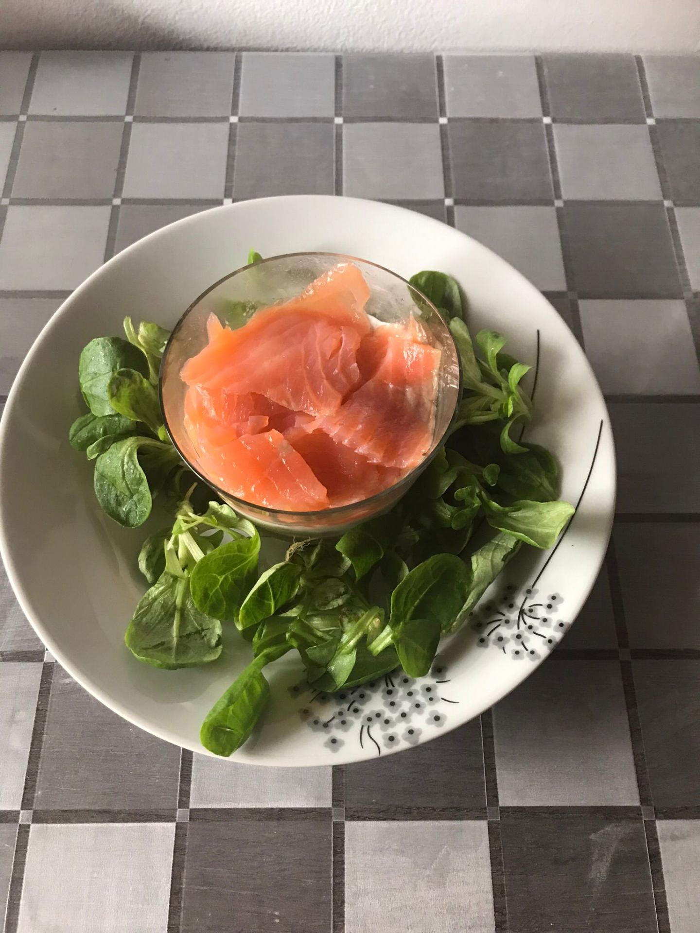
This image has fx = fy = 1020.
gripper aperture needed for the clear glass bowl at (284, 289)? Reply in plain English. Maybe 3.8 inches.
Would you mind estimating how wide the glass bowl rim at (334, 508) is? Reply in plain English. 3.5 inches or so.
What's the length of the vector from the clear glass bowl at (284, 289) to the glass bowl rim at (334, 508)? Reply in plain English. It's about 3.7 inches.
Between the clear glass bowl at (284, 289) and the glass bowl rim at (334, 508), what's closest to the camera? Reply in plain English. The glass bowl rim is nearer the lens.
